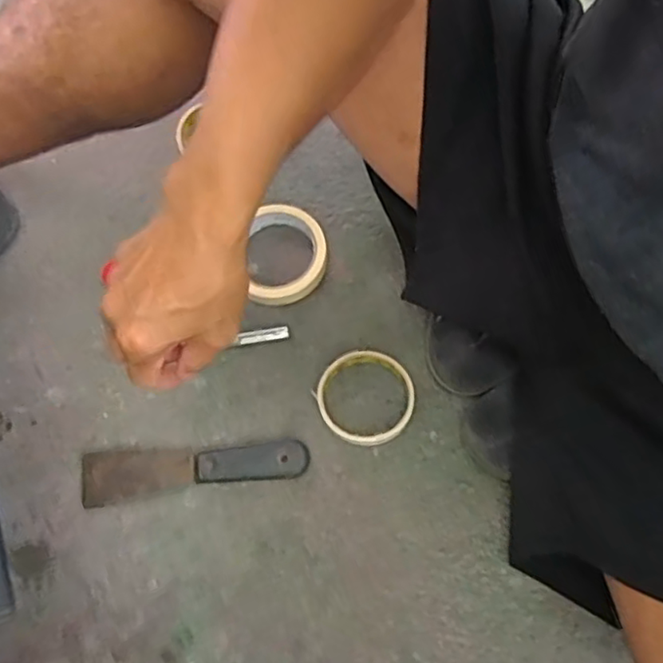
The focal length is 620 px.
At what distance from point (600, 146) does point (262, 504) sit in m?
0.379

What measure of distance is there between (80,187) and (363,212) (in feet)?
0.959

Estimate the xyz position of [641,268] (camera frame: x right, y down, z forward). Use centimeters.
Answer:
(15.8, -3.1, 31.4)

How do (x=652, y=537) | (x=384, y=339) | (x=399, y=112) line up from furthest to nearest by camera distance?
(x=384, y=339)
(x=399, y=112)
(x=652, y=537)

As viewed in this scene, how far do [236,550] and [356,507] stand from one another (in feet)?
0.354

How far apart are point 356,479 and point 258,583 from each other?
12.1 cm

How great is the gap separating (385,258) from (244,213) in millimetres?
270

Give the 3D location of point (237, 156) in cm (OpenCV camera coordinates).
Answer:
(-5.0, -9.2, 35.3)

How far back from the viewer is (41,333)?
23.92 inches

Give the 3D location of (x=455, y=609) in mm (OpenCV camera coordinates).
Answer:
(104, 232, 493)

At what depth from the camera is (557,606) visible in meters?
0.486

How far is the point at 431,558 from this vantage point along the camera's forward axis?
0.510m

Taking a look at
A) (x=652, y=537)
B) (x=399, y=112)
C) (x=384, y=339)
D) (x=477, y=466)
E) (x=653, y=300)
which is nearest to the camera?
(x=653, y=300)

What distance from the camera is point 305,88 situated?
1.162 ft

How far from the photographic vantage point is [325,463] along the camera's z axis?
0.551 m

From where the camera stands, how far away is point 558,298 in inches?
17.30

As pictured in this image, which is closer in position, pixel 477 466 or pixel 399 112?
pixel 399 112

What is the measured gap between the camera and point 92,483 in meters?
0.549

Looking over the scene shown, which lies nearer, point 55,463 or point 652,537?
point 652,537

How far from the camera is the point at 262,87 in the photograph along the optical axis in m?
0.342

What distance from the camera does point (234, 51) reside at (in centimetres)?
34.5

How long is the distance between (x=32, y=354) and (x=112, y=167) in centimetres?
20.9

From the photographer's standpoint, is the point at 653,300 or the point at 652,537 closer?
the point at 653,300
